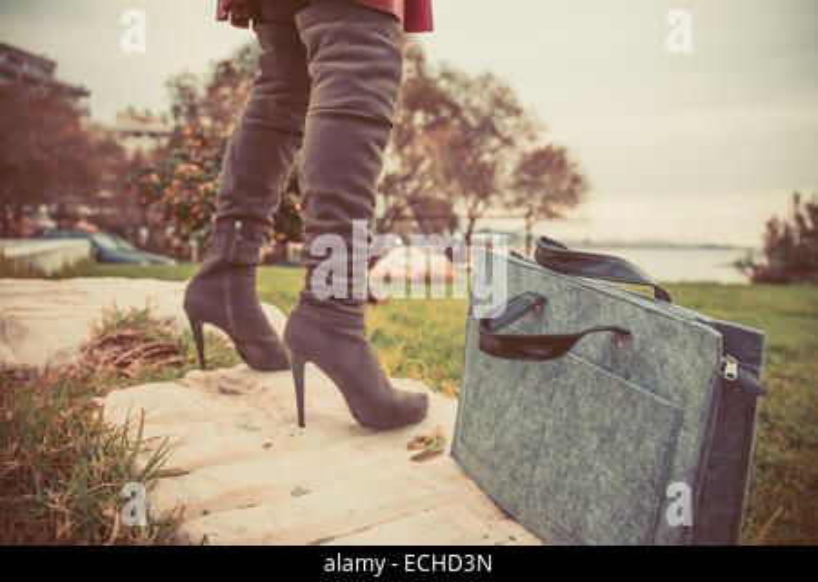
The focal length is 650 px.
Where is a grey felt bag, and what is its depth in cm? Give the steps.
Pixel: (606, 406)
Edge pixels: (471, 301), (740, 508)
Apparent size = √((740 − 471)² + (508 − 301)²) = 339 px
Actual size ≈ 33.9 cm
Depth = focal length × actual size ÷ apparent size = 650 × 33.9 ÷ 339 = 65.0 cm
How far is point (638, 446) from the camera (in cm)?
61.3
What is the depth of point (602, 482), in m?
0.642
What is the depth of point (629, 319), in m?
0.632
